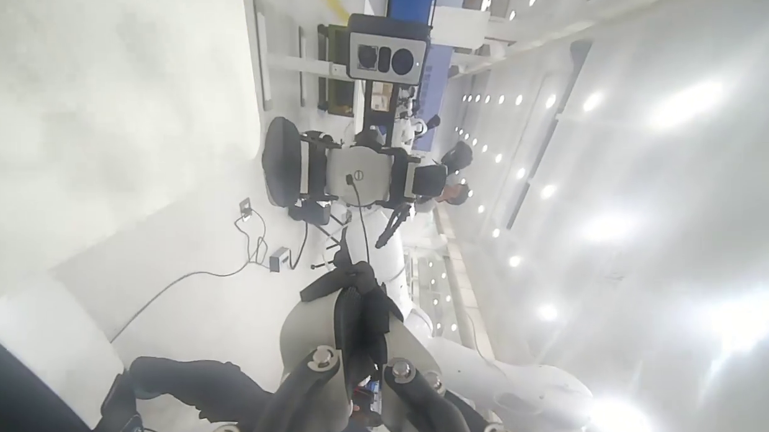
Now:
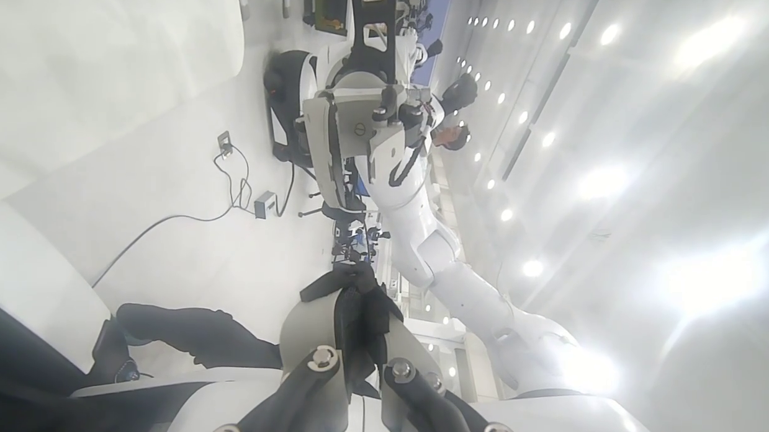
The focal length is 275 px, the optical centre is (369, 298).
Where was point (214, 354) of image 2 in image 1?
[219, 407]
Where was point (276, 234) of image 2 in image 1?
[288, 285]
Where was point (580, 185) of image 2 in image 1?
[585, 230]
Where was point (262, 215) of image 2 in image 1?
[276, 268]
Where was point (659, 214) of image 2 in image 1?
[670, 255]
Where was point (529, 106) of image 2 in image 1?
[525, 163]
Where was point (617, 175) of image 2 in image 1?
[620, 220]
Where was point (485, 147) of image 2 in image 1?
[487, 200]
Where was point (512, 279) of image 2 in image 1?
[528, 324]
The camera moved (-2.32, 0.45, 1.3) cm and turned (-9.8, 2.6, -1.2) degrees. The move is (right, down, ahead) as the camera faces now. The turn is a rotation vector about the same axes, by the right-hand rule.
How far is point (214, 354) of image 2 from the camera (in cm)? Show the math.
In image 1: (219, 407)
Lens distortion: small
Corrected for the turn = (219, 407) rotated by (9.8, -2.6, 1.2) degrees = (209, 354)
Disparity in x = 209 − 214 = -5 px, too small to triangulate
Estimated depth ≈ 90.4 cm
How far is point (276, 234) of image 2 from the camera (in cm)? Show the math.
In image 1: (288, 285)
Lens distortion: small
Corrected for the turn = (288, 285) rotated by (9.8, -2.6, 1.2) degrees = (273, 235)
Disparity in x = 273 − 276 = -3 px, too small to triangulate
Estimated depth ≈ 252.6 cm
